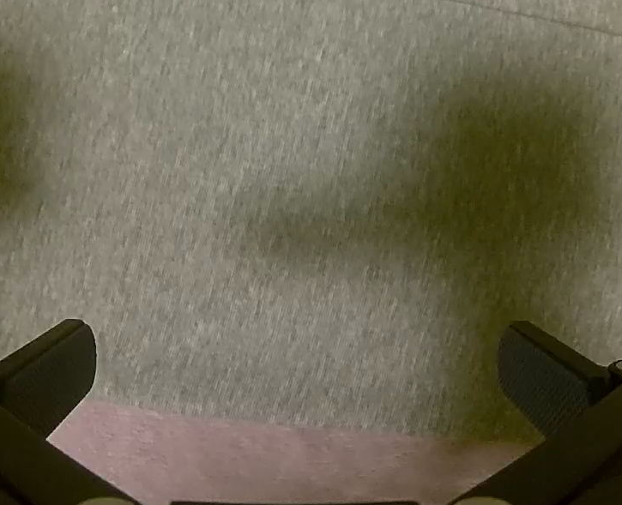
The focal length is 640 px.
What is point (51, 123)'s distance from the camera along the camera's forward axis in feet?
0.921

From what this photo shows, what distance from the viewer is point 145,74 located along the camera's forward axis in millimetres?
277

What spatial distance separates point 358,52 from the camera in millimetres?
278

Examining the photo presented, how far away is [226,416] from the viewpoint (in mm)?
305

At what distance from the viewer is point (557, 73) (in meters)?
0.288

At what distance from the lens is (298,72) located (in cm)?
27.7

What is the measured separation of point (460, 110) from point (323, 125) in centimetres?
6.4

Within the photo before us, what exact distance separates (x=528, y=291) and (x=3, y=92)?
0.271m

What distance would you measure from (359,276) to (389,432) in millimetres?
79

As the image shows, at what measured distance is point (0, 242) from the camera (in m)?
0.294

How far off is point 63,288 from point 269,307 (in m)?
0.100

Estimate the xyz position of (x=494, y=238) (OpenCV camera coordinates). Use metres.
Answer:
(0.086, -0.005, 0.292)

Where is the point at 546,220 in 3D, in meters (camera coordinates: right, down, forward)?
(0.112, -0.013, 0.292)

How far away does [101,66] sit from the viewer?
0.277 meters

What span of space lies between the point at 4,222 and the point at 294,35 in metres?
0.167

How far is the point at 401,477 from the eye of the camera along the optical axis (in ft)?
1.003

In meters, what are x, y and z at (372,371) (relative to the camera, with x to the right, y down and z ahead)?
(0.029, 0.056, 0.298)

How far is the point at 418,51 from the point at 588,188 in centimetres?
10.7
